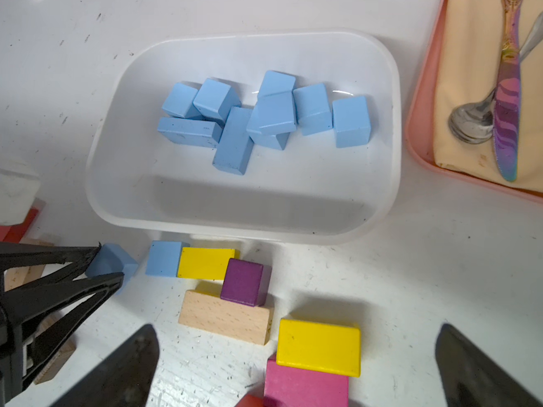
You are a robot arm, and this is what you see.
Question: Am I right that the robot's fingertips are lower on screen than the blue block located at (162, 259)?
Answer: yes

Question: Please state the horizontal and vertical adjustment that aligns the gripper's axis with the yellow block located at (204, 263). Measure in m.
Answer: 0.081 to the left / 0.079 down

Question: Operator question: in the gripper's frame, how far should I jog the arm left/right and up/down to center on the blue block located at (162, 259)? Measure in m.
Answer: 0.121 to the left / 0.080 down

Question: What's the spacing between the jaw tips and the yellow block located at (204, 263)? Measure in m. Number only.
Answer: 0.167

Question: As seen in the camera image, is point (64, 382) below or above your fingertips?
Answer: below

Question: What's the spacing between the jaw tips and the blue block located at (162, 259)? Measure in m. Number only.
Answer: 0.194

